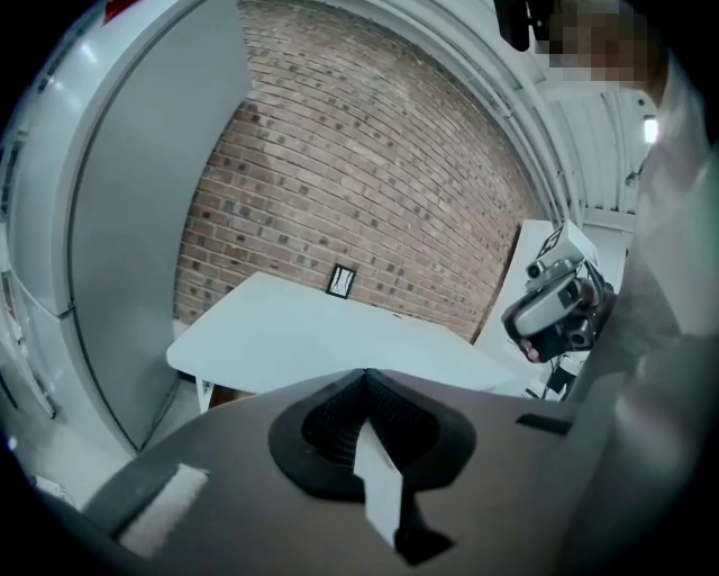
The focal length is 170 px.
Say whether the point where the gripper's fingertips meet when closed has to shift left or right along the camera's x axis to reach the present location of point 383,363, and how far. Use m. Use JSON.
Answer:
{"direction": "right", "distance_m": 0.045}

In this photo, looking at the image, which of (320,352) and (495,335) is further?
(495,335)

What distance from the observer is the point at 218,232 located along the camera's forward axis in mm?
588

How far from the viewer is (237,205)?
588mm

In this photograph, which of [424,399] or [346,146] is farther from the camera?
[346,146]

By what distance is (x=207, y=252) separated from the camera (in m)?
0.592

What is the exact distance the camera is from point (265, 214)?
0.642 meters

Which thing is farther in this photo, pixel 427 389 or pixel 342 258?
pixel 342 258

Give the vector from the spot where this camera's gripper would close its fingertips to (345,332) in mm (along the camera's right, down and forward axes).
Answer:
(-63, 87, 399)

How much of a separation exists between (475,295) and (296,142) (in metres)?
1.588

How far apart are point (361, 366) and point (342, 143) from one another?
2.960ft

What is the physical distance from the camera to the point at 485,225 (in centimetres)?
109.5

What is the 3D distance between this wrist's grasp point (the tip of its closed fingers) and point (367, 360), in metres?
0.323

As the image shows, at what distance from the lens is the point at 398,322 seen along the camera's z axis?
2.726ft

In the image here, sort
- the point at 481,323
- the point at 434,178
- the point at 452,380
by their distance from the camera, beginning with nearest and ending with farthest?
1. the point at 452,380
2. the point at 434,178
3. the point at 481,323

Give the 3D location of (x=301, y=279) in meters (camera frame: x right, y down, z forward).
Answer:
(-0.294, -0.035, 0.779)

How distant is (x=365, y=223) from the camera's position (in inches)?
31.64

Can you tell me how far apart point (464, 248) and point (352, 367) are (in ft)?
3.695

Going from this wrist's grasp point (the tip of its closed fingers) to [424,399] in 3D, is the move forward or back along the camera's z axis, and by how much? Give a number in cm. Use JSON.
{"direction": "back", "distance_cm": 4.4}

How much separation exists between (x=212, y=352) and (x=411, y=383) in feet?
1.016

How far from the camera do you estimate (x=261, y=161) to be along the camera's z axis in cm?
56.4

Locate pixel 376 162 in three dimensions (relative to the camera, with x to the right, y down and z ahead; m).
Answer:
(0.067, -0.615, 0.727)

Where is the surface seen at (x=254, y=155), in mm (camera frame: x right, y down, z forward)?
(-468, -564, 546)

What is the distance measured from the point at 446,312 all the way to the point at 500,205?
101.8 centimetres

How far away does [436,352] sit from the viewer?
620 millimetres

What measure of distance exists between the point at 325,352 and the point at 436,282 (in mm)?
924

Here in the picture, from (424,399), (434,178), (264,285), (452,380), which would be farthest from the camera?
(434,178)
